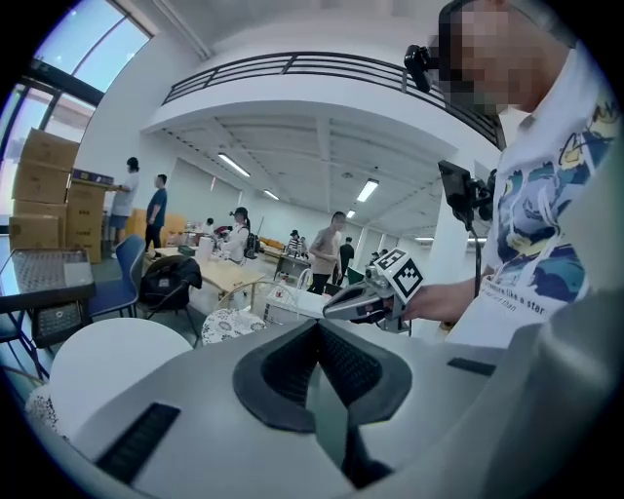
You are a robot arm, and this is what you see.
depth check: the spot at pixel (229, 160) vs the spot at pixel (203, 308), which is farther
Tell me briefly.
The more distant is the spot at pixel (229, 160).

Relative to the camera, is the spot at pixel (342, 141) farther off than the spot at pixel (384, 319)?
Yep

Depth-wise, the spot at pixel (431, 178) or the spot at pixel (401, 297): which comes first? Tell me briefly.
That's the spot at pixel (401, 297).

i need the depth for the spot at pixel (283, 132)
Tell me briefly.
Approximately 1.87m.

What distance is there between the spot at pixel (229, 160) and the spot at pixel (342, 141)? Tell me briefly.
Somewhere around 2.33m.

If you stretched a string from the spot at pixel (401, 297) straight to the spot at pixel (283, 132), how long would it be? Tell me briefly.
Best guess: 2.54m.

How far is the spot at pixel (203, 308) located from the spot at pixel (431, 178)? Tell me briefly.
~3.91m

